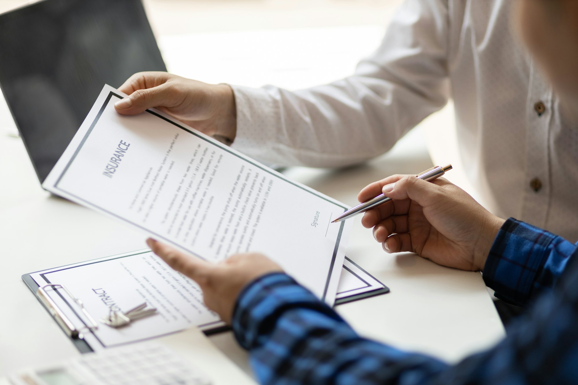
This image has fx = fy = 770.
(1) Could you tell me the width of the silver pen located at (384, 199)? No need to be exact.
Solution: 0.01 meters
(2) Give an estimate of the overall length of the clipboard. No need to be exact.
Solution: 0.31 meters
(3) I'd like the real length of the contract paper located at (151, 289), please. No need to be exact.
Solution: 0.31 meters
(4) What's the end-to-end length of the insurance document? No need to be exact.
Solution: 0.27 meters
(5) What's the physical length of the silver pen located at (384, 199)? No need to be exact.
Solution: 0.14 meters
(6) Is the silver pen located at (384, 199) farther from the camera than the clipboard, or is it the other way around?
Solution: the silver pen
